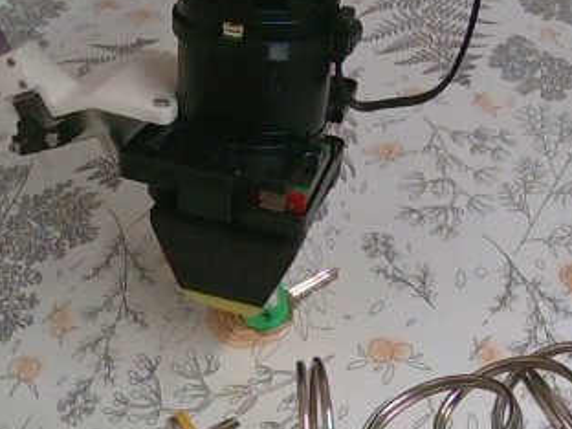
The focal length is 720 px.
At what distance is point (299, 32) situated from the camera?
23.4cm

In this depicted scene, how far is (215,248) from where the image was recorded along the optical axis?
276 millimetres

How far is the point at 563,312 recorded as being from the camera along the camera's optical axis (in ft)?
1.09

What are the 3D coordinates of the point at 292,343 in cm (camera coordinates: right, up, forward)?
(0.3, -6.0, 33.0)

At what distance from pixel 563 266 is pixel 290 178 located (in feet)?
0.59

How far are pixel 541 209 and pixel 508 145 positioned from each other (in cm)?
5.5

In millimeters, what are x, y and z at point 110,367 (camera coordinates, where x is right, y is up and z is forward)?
(-80, -70, 326)

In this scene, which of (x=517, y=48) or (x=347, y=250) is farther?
(x=517, y=48)

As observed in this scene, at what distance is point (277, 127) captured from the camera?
25.2 centimetres

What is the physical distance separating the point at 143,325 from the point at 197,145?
0.406ft

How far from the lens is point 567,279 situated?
346 millimetres

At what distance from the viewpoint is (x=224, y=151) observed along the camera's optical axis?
252mm

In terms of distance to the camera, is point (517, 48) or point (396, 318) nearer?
point (396, 318)

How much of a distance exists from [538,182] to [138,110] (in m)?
0.23

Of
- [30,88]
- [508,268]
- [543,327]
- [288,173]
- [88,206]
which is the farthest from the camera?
[88,206]

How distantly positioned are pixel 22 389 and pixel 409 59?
31.9cm

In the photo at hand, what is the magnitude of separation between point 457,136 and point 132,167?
0.24 m

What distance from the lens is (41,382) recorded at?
323mm

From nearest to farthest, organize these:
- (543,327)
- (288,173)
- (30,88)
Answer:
(288,173) → (30,88) → (543,327)

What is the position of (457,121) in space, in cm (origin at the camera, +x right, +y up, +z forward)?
(10.5, 5.7, 43.6)

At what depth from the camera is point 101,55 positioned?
51.0 cm

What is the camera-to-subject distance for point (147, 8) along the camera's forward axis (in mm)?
553

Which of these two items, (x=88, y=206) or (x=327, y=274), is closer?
(x=327, y=274)
